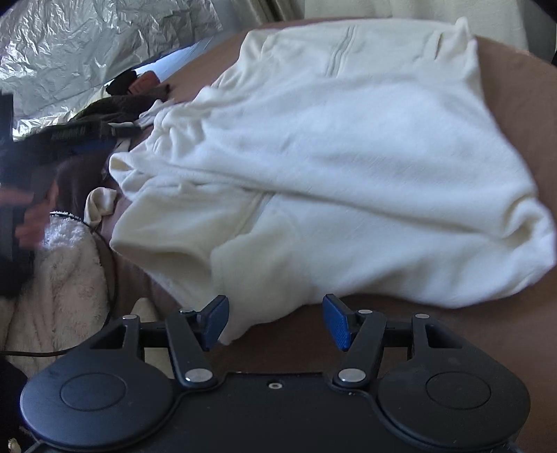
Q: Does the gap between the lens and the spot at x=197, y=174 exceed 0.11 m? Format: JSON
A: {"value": true}
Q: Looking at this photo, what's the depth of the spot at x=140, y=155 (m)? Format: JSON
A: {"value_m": 0.311}
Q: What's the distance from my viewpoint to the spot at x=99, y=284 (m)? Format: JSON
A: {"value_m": 0.231}
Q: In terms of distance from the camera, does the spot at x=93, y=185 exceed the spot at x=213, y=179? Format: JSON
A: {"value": true}
